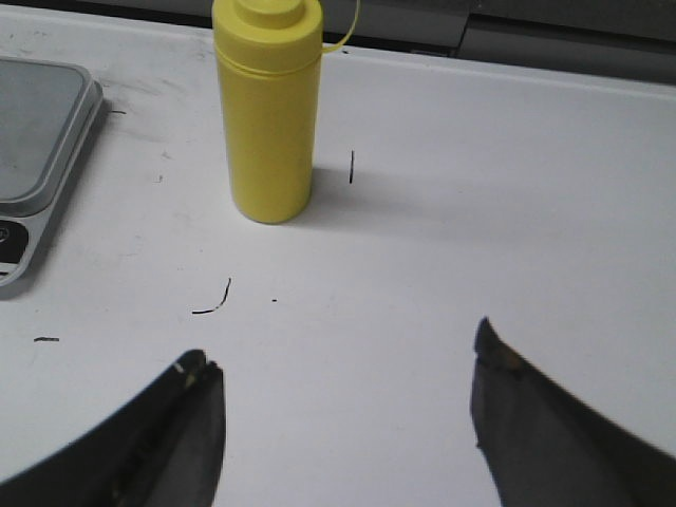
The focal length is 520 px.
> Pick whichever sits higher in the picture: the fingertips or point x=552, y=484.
the fingertips
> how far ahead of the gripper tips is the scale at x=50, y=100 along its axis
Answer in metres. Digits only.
0.317
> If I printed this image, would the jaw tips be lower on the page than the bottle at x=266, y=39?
yes
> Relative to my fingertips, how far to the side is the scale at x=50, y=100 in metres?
left 0.225
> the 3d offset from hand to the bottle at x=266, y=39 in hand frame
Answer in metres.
left 0.040, up 0.074, forward 0.194
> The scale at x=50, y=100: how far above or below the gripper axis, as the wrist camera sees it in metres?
up 0.030
